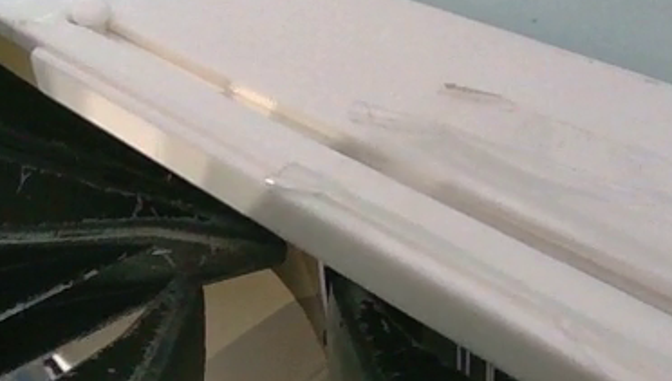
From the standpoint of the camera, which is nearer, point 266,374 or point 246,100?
point 246,100

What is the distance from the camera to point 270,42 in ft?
0.390

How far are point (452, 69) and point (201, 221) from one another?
63 millimetres

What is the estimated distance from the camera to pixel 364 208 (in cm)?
8.5

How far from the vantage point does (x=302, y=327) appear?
0.610 ft

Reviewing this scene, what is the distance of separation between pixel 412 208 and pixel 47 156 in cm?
7.6

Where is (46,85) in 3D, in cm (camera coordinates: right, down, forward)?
(-4.5, -1.6, 11.7)

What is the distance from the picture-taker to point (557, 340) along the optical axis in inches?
2.84

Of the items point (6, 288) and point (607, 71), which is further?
point (6, 288)

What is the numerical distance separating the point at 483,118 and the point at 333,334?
4.4 cm

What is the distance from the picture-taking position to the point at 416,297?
80 millimetres

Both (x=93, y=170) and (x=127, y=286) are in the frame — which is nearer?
(x=93, y=170)

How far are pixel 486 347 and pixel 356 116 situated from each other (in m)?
0.035

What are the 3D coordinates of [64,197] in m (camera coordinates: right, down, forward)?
(-0.047, 0.001, 0.131)

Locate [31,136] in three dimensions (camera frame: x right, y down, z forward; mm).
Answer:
(-53, -10, 132)

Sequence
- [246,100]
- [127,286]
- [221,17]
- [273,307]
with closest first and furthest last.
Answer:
1. [246,100]
2. [221,17]
3. [127,286]
4. [273,307]

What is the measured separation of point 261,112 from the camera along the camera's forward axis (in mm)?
104

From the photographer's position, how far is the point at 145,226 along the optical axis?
0.141 meters

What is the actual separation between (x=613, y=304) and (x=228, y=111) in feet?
0.170

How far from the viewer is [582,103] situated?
0.348 feet

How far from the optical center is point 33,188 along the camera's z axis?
0.416ft

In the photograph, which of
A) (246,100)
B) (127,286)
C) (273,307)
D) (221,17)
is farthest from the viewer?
(273,307)
